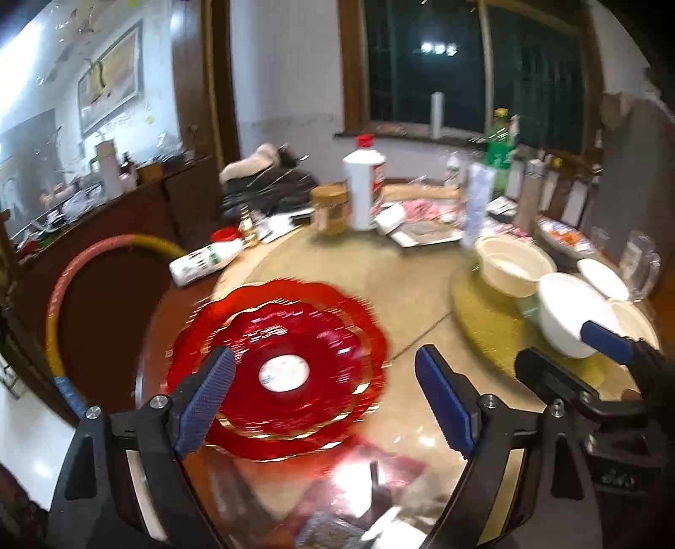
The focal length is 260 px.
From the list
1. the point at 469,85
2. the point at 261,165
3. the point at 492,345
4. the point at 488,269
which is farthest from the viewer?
the point at 469,85

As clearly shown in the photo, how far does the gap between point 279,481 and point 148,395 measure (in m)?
0.200

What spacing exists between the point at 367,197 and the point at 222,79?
1.545 meters

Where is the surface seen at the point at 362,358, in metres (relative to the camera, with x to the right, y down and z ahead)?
(0.034, 0.075, 0.227)

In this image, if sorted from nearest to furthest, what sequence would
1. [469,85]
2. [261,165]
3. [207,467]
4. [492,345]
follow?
[207,467] < [492,345] < [261,165] < [469,85]

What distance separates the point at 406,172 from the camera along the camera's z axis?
1533mm

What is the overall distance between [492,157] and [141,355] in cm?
96.3

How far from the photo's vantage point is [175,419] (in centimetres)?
6.4

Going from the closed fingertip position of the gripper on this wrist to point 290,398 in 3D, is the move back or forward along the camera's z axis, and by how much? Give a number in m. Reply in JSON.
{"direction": "forward", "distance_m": 0.089}

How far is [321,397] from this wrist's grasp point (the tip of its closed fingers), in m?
0.115

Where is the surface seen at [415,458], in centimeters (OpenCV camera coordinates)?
(8.7, 17.3, 19.3)

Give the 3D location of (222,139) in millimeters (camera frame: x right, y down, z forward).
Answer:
(-681, -912, 1465)

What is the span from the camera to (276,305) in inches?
11.32

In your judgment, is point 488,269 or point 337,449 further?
point 488,269

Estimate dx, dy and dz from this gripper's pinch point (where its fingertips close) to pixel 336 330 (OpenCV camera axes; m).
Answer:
(0.012, 0.020, 0.133)

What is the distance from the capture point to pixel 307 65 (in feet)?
4.295

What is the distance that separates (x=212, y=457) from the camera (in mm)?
195

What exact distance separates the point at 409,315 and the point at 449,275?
0.447 feet

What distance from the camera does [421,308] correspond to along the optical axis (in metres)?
0.364

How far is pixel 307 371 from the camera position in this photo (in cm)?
24.4

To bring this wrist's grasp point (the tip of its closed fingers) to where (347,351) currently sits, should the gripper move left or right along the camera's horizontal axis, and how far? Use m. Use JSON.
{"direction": "right", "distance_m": 0.022}

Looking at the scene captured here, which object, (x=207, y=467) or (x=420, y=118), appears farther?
(x=420, y=118)

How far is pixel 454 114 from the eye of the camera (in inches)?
51.55

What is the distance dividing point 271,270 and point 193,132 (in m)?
1.367

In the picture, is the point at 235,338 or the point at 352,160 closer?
the point at 235,338

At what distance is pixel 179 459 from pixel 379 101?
1901 millimetres

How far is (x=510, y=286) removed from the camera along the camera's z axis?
308mm
